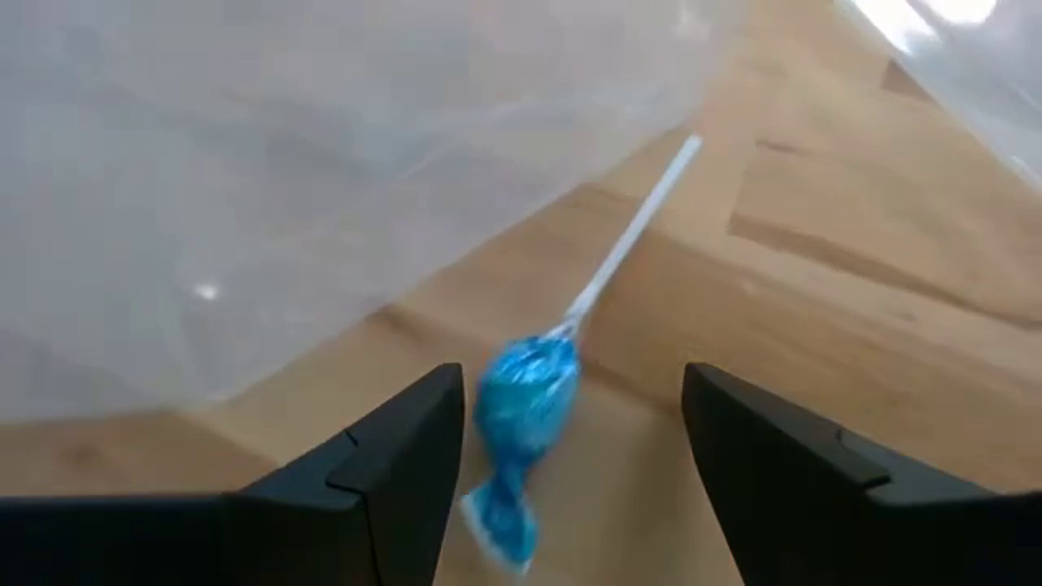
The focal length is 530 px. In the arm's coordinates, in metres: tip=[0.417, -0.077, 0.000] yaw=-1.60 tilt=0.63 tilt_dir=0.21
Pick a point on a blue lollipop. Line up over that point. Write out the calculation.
Blue lollipop: at (525, 406)
Spot straight below the gripper: (584, 383)
Gap right in the image ≈ -0.011 m
Gap up in the image ≈ -0.004 m
Image right, in the arm's axes = (cos(yaw), sin(yaw)) = (cos(-1.60), sin(-1.60)) = (-0.029, -1.000)
Image up, in the arm's axes = (-sin(yaw), cos(yaw)) = (1.000, -0.029)
Move = gap right * image right + gap up * image up = -0.011 * (-0.029, -1.000) + (-0.004) * (1.000, -0.029) = (-0.004, 0.011) m
New position = tip + move = (0.417, -0.077) + (-0.004, 0.011) = (0.413, -0.066) m
Length of the move = sqrt((-0.004)^2 + 0.011^2) = 0.012 m
Lined up before the move (within 0.02 m)? 0.012 < 0.02, so yes
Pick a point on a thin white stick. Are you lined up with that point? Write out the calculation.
Thin white stick: at (634, 228)
Spot straight below the gripper: (584, 383)
Gap right in the image ≈ 0.012 m
Gap up in the image ≈ 0.037 m
Image right, in the arm's axes = (cos(yaw), sin(yaw)) = (cos(-1.60), sin(-1.60)) = (-0.029, -1.000)
Image up, in the arm's axes = (-sin(yaw), cos(yaw)) = (1.000, -0.029)
Move = gap right * image right + gap up * image up = 0.012 * (-0.029, -1.000) + 0.037 * (1.000, -0.029) = (0.037, -0.013) m
New position = tip + move = (0.417, -0.077) + (0.037, -0.013) = (0.454, -0.090) m
Length of the move = sqrt(0.037^2 + (-0.013)^2) = 0.039 m
Lined up (within 0.02 m)? 0.039 >= 0.02, so no
